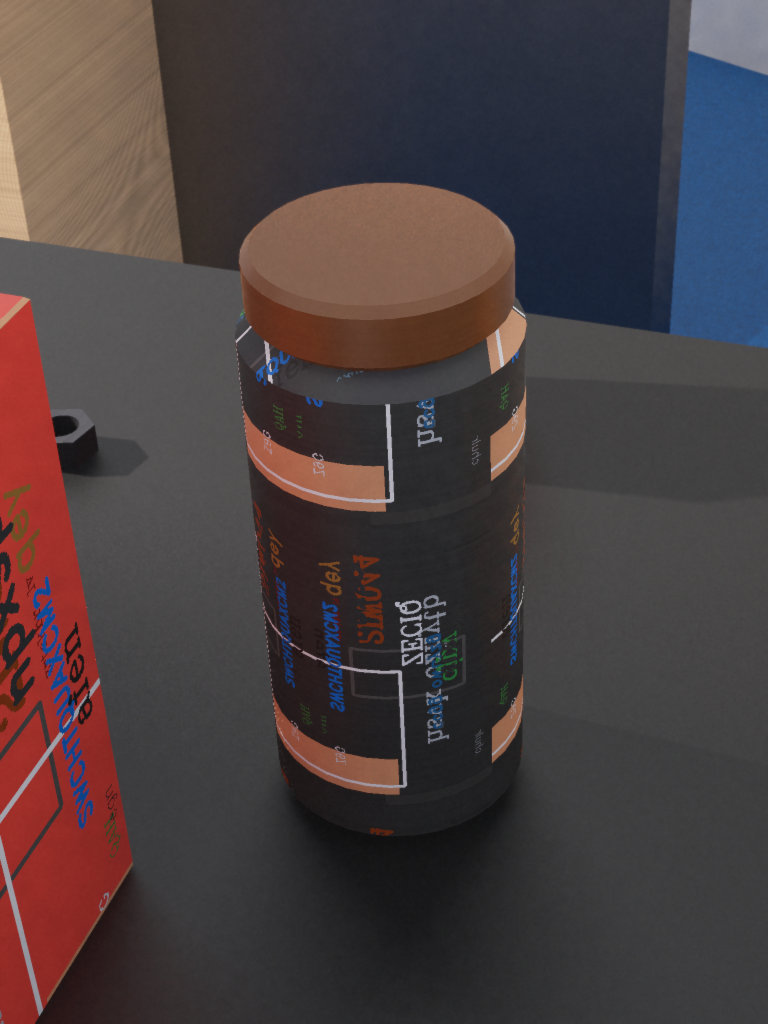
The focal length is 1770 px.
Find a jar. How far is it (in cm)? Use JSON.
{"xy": [388, 499], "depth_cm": 36.3}
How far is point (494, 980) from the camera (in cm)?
39.5
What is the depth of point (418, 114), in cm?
204.6
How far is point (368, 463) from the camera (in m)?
0.358
